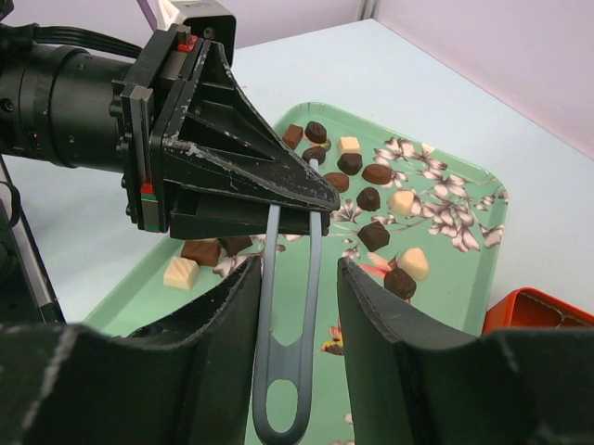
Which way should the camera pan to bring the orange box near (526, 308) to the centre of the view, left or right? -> Right.
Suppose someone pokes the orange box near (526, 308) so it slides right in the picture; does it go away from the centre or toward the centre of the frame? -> Away from the centre.
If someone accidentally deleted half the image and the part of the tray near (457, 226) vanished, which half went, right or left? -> Right.
